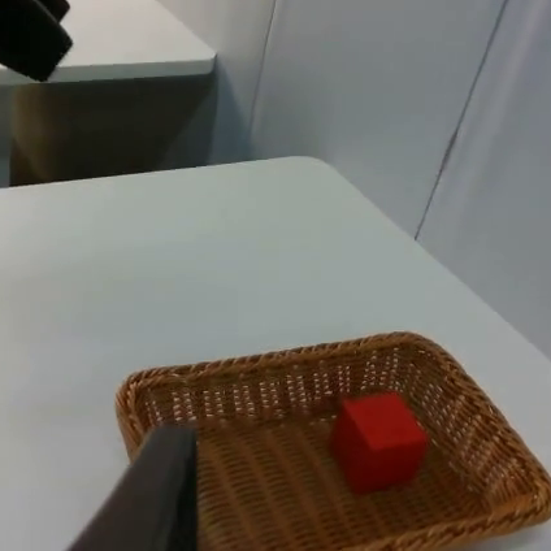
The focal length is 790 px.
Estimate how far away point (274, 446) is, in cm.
63.3
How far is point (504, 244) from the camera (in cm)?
83.6
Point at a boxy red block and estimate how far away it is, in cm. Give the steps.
Pixel: (377, 441)
Edges: (331, 452), (424, 431)
Apparent size = √((424 − 331)² + (452 − 431)²) = 95 px
Actual size ≈ 7.5 cm
Depth = focal length × actual size / apparent size = 790 × 7.5 / 95 = 62.4 cm
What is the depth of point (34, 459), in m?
0.601
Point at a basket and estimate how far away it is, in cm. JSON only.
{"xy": [261, 411], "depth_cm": 64.8}
